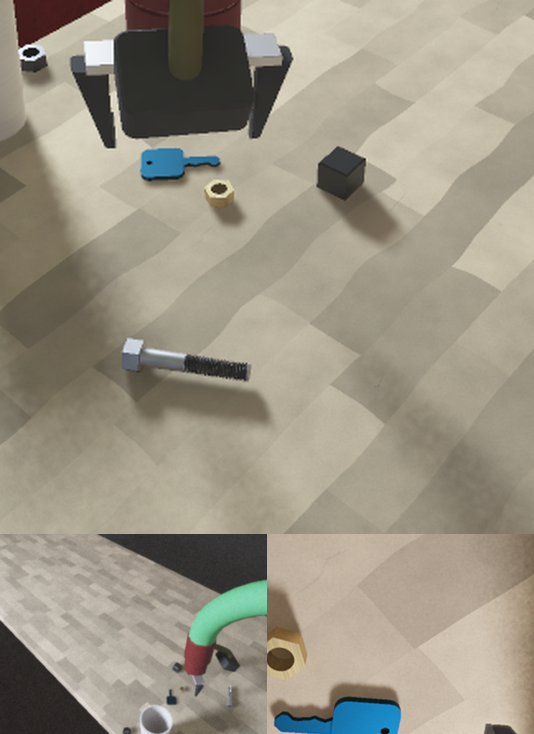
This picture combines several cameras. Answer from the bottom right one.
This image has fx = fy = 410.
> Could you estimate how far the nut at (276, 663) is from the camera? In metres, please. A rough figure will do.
0.15 metres.
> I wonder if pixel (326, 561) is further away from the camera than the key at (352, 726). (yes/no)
No.
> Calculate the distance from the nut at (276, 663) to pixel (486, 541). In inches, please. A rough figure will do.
3 inches.
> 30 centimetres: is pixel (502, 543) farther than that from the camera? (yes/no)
No.
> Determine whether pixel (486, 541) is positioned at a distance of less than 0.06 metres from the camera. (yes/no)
No.
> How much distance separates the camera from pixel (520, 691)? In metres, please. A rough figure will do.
0.18 metres.
